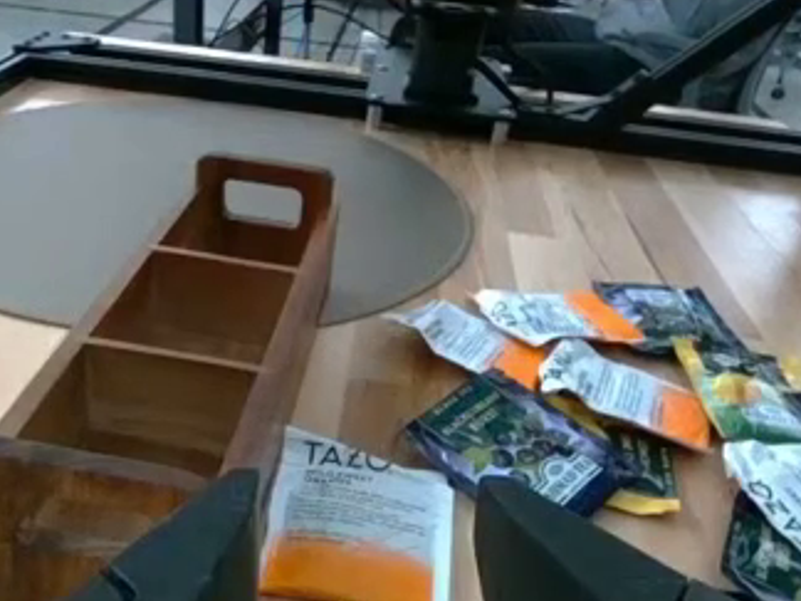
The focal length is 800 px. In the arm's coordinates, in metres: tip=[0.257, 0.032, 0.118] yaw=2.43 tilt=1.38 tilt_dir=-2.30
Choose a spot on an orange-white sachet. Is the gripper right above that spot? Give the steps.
Orange-white sachet: pixel (357, 518)
Spot straight below the gripper: below the image
Offset right in the image ≈ 0.015 m
Offset up in the image ≈ 0.148 m
Image right, in the arm's axes = (cos(yaw), sin(yaw)) = (cos(2.43), sin(2.43)) = (-0.757, 0.653)
Image up, in the arm's axes = (-sin(yaw), cos(yaw)) = (-0.653, -0.757)
Move = offset right × image right + offset up × image up = 0.015 × (-0.757, 0.653) + 0.148 × (-0.653, -0.757) = (-0.108, -0.102) m
Target = tip + move = (0.257, 0.032) + (-0.108, -0.102) = (0.149, -0.070) m
Length of the move = √((-0.108)² + (-0.102)²) = 0.149 m
Lined up (within 0.02 m)? 0.149 ≥ 0.02, so no
